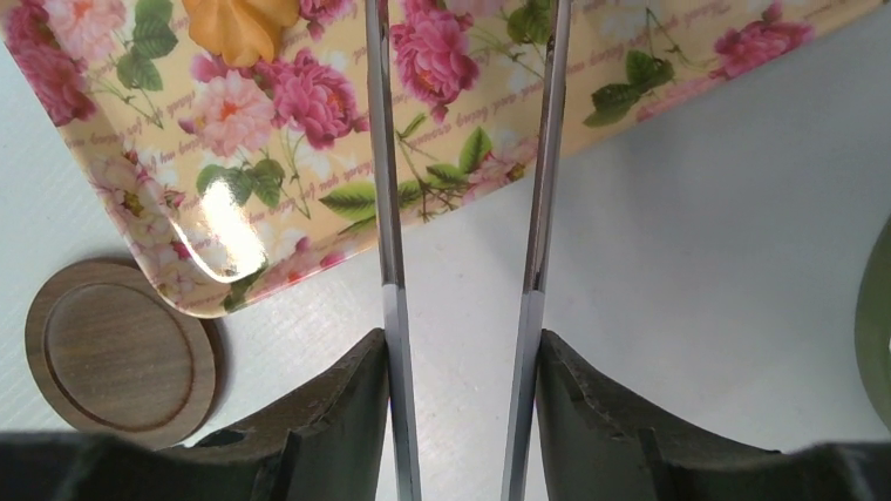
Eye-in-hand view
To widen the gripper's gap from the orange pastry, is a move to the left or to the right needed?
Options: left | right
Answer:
right
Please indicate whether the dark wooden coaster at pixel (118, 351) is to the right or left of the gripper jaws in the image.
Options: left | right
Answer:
left
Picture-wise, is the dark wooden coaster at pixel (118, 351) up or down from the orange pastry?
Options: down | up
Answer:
down
